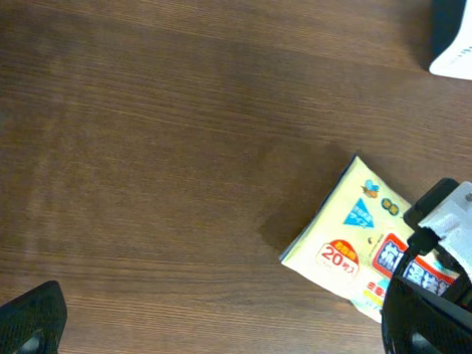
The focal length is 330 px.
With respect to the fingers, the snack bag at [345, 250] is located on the right.
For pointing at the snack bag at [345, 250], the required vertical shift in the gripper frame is down.
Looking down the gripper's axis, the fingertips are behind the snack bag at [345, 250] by 18 cm.
